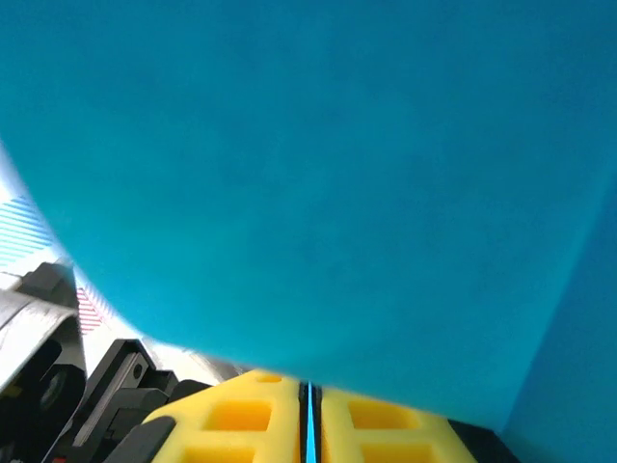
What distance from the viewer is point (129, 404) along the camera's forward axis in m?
0.139

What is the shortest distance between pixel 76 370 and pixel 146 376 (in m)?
0.066

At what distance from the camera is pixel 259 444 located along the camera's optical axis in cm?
5.6

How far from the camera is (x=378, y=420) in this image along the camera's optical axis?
2.77 inches

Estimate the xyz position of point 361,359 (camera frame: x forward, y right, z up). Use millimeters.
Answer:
(65, 10, -22)

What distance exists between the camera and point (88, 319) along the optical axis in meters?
0.646

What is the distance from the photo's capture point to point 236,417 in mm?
71

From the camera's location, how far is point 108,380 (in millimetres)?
153

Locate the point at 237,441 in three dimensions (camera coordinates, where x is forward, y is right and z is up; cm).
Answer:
(5.7, -1.0, -3.2)

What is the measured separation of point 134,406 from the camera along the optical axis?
0.452 ft

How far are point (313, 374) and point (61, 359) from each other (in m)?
0.073

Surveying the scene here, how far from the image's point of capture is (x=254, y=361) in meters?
0.069

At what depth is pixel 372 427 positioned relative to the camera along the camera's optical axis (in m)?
0.070

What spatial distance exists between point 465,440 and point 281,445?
1.08 inches

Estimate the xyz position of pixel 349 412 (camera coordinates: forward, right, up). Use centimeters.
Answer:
(6.5, 0.8, -3.1)
